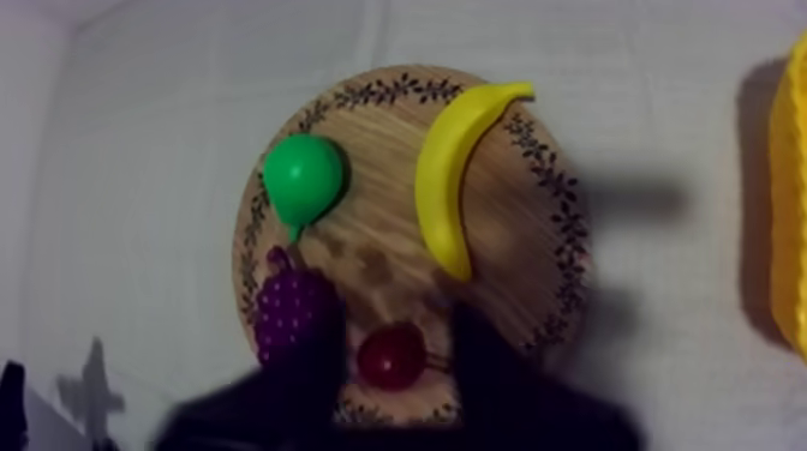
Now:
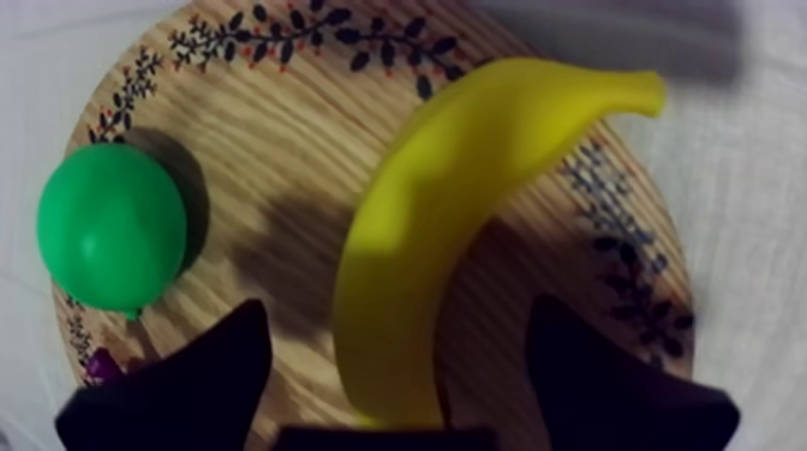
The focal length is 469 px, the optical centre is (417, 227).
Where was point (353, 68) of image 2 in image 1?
[421, 103]
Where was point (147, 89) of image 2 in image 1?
[320, 119]
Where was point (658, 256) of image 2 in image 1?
[551, 153]
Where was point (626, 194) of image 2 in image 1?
[532, 131]
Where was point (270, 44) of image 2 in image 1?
[385, 96]
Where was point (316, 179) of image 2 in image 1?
[405, 151]
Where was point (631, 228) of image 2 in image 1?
[536, 144]
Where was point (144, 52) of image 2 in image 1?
[319, 102]
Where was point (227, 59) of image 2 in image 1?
[364, 103]
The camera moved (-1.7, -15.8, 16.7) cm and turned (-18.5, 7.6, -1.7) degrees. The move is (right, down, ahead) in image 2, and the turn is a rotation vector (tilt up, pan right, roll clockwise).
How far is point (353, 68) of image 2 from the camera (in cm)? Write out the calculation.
Same point in image 1: (421, 103)
Lens distortion: small
Corrected for the turn = (421, 103) rotated by (18.5, -7.6, 1.7) degrees = (360, -84)
Shift in y = -84 - 68 = -152 px
Pixels from centre = -84 - 227 = -311 px
Depth = (focal length * move down - pixels from centre * move ahead) / shift = (469 * (-15.8) - (-311) * 16.7) / (-152) = (-7410.2 - (-5193.7)) / (-152) = -2216.5 / (-152) = 14.6 cm
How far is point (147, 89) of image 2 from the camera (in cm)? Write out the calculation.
Same point in image 1: (320, 119)
Lens distortion: too large to triangulate
Depth by eye: about 16.2 cm
